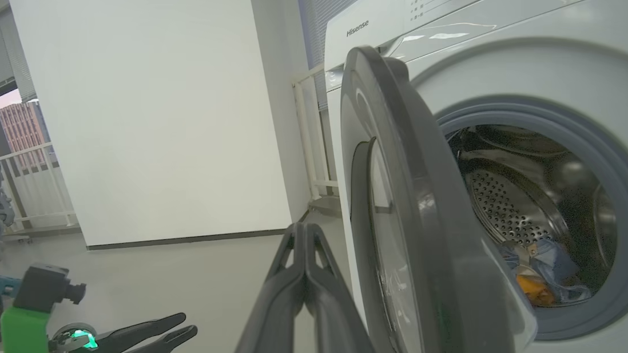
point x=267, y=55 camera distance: 163.7 cm
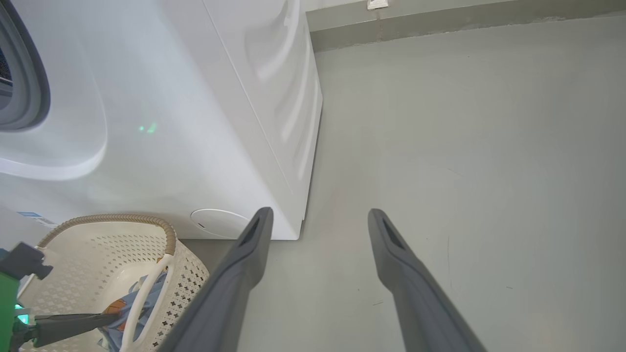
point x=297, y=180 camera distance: 37.5 cm
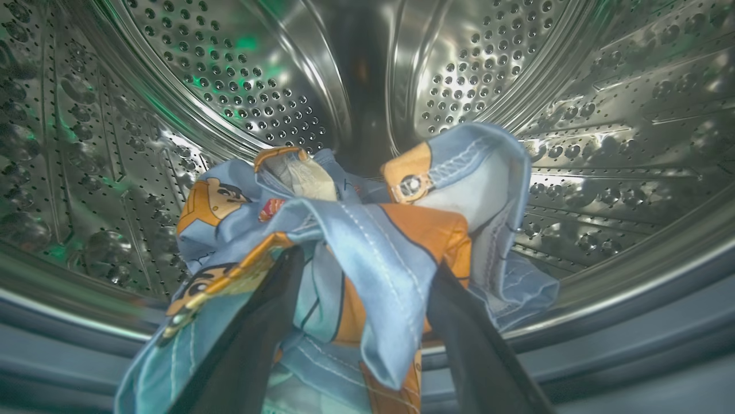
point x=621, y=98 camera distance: 23.7 cm
